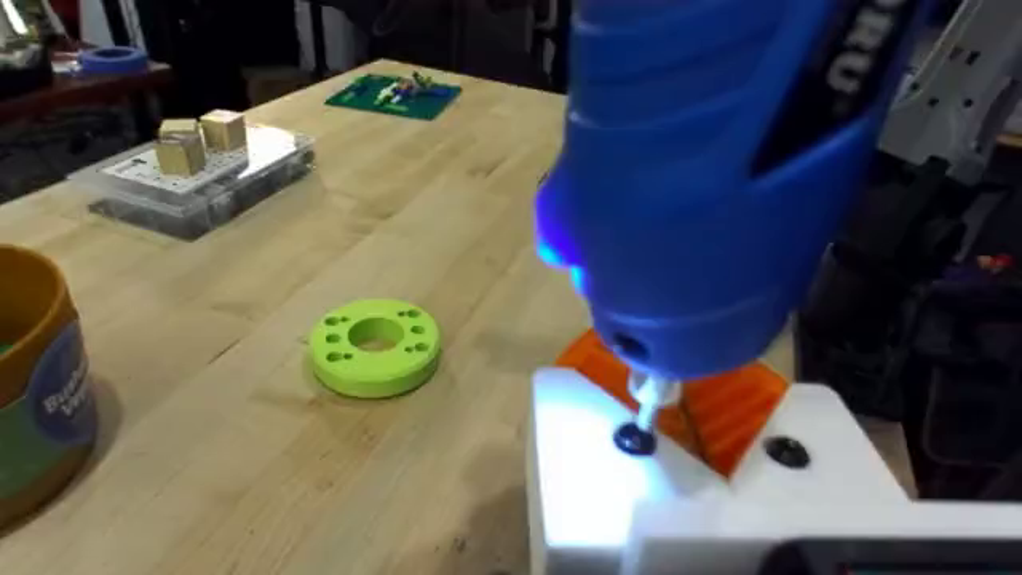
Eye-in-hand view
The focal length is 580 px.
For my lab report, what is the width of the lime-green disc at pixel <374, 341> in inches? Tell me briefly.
roughly 3.4 inches
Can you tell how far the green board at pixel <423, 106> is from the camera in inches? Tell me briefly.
About 33.8 inches.
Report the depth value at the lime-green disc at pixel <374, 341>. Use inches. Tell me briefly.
Depth: 16.4 inches.
